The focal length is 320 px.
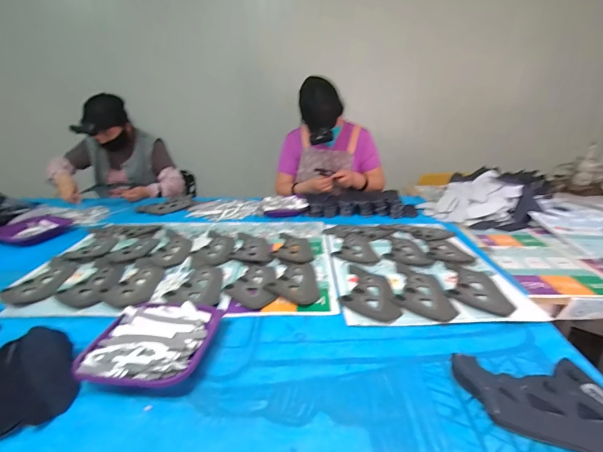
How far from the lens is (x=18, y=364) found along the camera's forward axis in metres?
0.47

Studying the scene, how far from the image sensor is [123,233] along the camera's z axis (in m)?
1.05

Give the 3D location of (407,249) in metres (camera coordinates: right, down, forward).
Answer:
(0.297, 0.065, 0.906)

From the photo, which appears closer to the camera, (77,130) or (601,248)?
(601,248)

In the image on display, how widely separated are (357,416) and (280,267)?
1.434ft

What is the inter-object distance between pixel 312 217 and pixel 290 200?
0.11 meters

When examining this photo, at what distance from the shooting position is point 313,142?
1.41 m

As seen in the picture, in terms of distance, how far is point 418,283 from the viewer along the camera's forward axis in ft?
2.43

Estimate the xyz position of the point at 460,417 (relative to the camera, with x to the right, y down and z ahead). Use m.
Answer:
(0.213, 0.258, 0.436)

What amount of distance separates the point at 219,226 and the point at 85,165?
1075mm

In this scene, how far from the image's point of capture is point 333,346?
22.07 inches

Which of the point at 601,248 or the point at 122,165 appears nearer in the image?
the point at 601,248

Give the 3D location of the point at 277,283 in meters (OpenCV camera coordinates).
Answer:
(-0.055, 0.131, 0.742)

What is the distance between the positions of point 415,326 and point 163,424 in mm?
440

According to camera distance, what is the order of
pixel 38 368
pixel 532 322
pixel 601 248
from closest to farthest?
1. pixel 38 368
2. pixel 532 322
3. pixel 601 248

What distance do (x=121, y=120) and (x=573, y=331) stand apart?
7.469ft

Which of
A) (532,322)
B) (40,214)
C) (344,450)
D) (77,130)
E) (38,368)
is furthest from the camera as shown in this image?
(77,130)

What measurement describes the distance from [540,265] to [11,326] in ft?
3.71

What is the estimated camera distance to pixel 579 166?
1.55m

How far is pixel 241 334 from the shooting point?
592 millimetres

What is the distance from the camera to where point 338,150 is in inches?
61.99

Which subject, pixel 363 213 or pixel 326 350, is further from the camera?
pixel 363 213

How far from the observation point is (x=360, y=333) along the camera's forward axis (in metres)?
0.59
